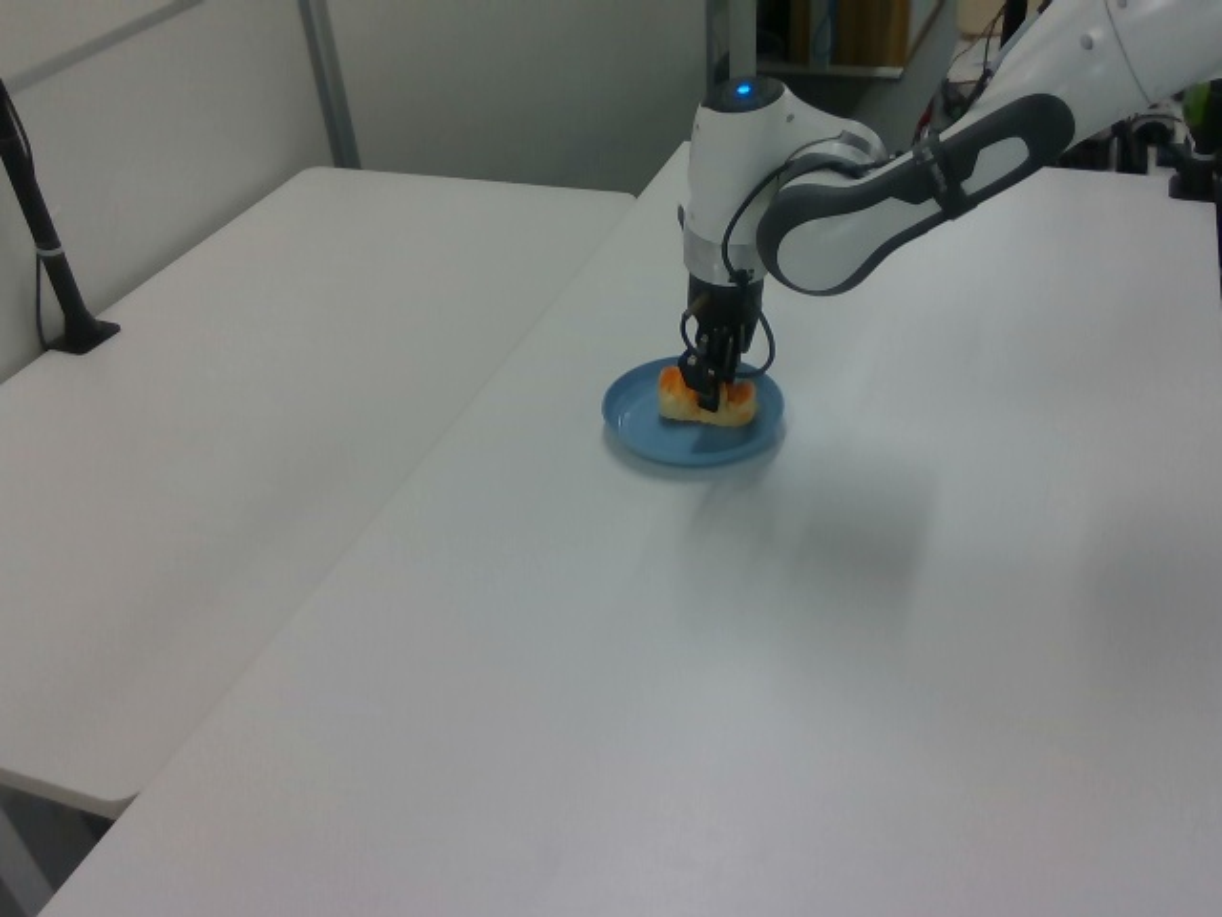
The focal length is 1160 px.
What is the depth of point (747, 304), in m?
1.127
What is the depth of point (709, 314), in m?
1.134
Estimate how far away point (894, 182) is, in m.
0.908
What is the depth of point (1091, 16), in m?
0.853
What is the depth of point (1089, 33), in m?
0.853
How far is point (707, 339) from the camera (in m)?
1.156
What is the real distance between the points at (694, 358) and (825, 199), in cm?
26.1
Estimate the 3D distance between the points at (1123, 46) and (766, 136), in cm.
28.1
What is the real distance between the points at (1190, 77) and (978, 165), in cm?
16.0
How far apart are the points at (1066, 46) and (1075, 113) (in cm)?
4.9
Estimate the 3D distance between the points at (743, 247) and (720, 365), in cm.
15.7
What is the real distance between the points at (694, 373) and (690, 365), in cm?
1.2
